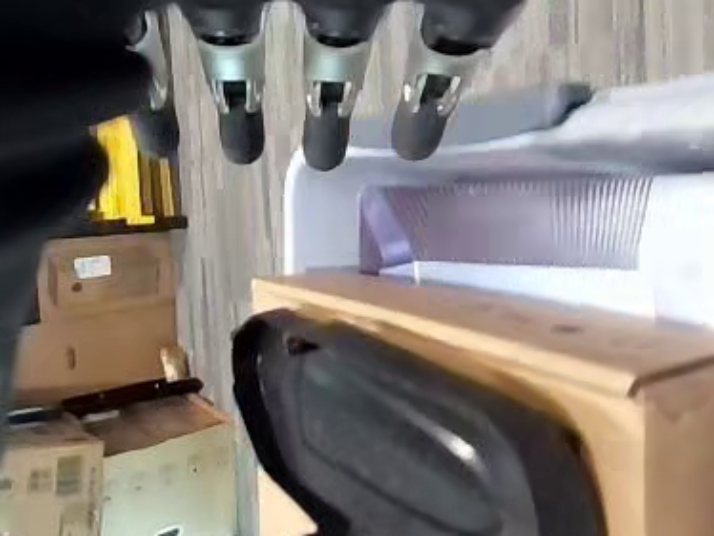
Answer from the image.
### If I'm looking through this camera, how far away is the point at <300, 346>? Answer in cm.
Close to 45.1 centimetres.

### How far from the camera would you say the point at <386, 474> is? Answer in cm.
41.1 centimetres from the camera.

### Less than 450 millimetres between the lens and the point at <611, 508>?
Yep

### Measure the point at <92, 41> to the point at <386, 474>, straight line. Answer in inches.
Around 15.1 inches.

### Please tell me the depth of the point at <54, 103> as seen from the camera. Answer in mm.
It's about 63 millimetres away.

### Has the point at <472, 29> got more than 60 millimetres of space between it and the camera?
Yep

